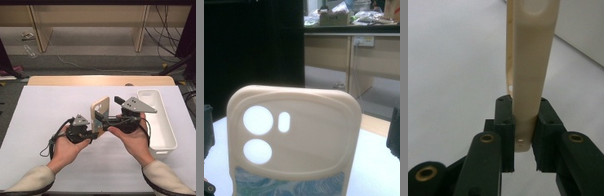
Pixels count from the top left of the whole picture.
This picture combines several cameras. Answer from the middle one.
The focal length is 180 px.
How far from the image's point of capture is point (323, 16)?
1.680 m

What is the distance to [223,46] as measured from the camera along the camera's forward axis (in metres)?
1.131

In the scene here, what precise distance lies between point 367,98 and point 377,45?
673mm

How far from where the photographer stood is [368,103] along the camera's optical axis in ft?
6.345

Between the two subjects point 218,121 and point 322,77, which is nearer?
point 218,121

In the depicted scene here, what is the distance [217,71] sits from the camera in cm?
110.8

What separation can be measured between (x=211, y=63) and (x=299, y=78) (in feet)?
2.374

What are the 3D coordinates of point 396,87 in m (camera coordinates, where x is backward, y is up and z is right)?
(-2.252, 0.122, 1.121)

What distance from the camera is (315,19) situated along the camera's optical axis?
196.5cm

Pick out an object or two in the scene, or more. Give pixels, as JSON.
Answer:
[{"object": "case", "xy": [294, 135]}]

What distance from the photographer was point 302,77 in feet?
4.981

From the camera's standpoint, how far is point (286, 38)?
1427 mm

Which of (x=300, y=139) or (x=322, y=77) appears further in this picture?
(x=322, y=77)

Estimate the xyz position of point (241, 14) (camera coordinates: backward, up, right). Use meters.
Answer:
(-1.230, 0.600, -0.431)

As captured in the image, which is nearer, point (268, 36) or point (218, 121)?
point (218, 121)

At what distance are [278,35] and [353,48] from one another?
692 millimetres

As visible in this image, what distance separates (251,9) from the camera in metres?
1.286

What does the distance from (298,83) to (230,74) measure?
0.589 meters
